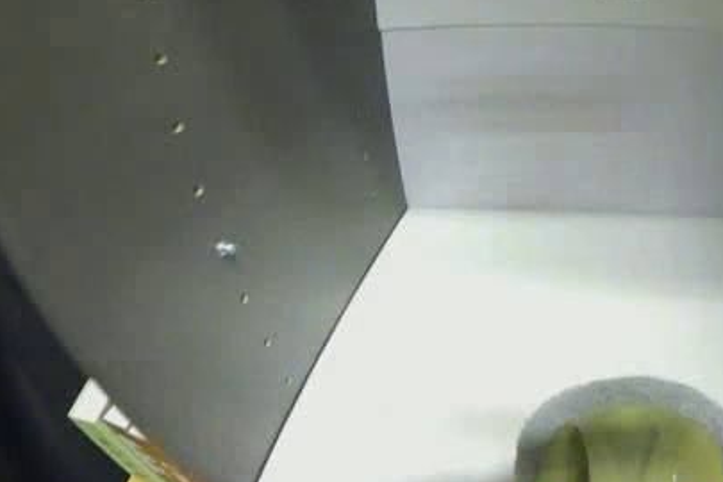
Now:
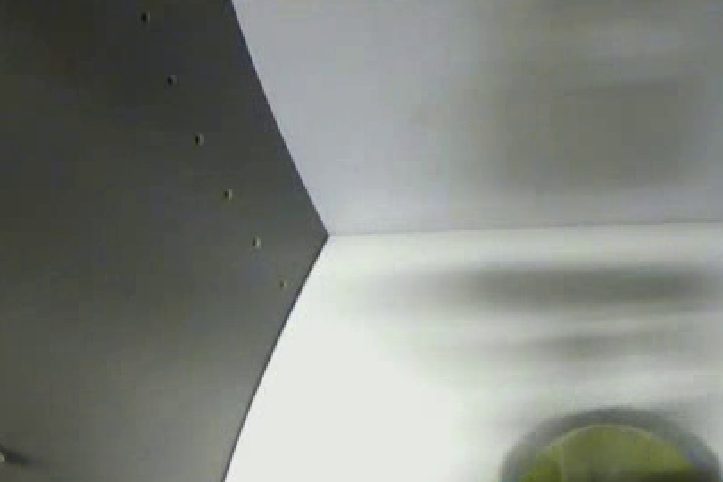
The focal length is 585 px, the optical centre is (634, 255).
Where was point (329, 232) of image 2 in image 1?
[408, 206]
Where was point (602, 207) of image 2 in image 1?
[601, 199]
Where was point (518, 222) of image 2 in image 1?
[544, 206]
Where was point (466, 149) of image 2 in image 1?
[518, 151]
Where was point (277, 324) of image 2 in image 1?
[368, 255]
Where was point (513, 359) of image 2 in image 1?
[537, 278]
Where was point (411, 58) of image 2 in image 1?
[493, 88]
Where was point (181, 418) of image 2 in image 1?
[305, 290]
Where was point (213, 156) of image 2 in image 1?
[353, 132]
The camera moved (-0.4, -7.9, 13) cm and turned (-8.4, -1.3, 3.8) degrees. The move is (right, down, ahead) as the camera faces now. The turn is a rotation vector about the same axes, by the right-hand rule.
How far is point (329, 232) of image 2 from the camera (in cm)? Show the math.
Same point in image 1: (408, 206)
Lens distortion: too large to triangulate
Depth by eye ≈ 28.4 cm
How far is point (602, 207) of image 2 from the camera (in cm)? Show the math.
Same point in image 1: (601, 199)
Lens distortion: too large to triangulate
Depth by eye ≈ 27.5 cm
